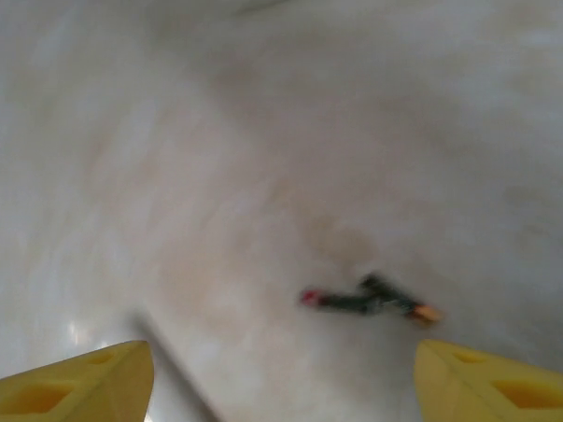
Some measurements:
### How far is the spot at <316, 302> from me, looking through this camera?
A) 203 mm
B) 109 mm
A

### What's the depth to the spot at <371, 115>?
A) 886 mm
B) 465 mm
C) 243 mm
D) 128 mm
C

### In this picture, how far from the camera is the spot at <232, 244>?
A) 222 mm
B) 153 mm
A

### Camera distance of the spot at <184, 44>?
A) 274 mm
B) 163 mm
C) 97 mm
D) 58 mm
A

### Give me the depth of the spot at <543, 400>.
A) 148 mm
B) 31 mm
C) 68 mm
C

### what is distance of the spot at <457, 35> to the camera
A) 162 mm
B) 259 mm
B

### In this picture, how far from the camera is the spot at <398, 385>?
A) 747 mm
B) 191 mm
C) 378 mm
B

